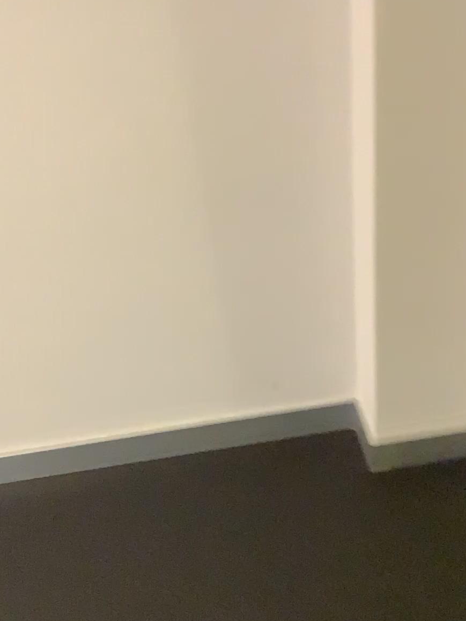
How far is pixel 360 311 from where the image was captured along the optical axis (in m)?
1.58

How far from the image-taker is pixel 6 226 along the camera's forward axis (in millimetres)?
1434

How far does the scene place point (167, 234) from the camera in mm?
1477

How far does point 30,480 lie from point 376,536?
2.40 ft

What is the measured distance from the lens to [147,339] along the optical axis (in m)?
1.61

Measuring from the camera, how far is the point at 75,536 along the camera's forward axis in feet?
5.46

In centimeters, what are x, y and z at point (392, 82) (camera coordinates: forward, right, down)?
(122, 22, -32)

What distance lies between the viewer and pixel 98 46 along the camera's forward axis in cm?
127

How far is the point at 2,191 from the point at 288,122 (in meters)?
0.47

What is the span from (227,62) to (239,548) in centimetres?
87

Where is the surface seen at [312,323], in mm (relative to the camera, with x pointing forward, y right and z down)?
(1626, 151, 25)

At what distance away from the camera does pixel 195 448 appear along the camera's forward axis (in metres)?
1.78

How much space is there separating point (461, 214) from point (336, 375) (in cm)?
48

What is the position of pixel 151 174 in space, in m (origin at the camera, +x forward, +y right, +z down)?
(1.40, -0.13, -0.22)

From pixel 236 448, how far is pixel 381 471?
0.31 meters

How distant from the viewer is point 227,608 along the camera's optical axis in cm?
149

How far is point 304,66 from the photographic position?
131 cm
